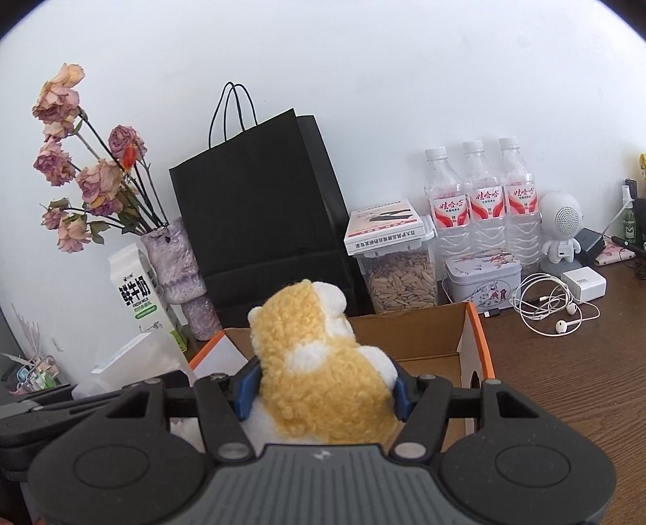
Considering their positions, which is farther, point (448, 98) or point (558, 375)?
point (448, 98)

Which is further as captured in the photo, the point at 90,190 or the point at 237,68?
the point at 237,68

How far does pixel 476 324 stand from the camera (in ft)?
0.826

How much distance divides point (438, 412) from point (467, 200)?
0.423m

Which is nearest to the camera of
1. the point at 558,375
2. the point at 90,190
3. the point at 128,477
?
the point at 128,477

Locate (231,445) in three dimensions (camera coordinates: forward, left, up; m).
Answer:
(0.057, 0.020, -0.034)

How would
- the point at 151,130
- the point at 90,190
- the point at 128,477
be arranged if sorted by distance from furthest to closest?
the point at 151,130
the point at 90,190
the point at 128,477

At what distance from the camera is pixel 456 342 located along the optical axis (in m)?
0.316

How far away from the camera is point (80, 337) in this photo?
0.955m

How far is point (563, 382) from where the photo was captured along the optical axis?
0.222m

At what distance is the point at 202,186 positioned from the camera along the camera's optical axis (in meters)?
0.429

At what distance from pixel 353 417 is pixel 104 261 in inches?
35.72

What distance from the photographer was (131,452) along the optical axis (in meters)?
0.047

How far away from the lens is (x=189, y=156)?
0.509 metres

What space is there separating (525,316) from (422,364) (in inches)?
5.76

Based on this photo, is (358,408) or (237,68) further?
(237,68)

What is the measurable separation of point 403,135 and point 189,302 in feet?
1.580

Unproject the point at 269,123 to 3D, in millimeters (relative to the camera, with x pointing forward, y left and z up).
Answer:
(355, 74, 226)

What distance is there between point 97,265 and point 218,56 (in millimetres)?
689

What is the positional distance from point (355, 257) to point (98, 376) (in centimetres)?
33.8

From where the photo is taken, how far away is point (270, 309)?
14.2cm

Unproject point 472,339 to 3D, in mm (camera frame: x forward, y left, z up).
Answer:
(257, -141, -45)

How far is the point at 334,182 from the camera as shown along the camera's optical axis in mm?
451
